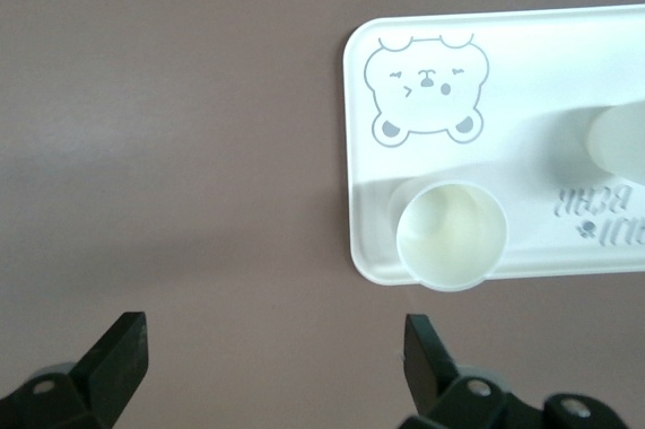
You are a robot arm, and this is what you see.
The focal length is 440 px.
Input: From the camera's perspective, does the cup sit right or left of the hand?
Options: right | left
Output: right
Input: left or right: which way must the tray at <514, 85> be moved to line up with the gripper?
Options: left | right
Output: left
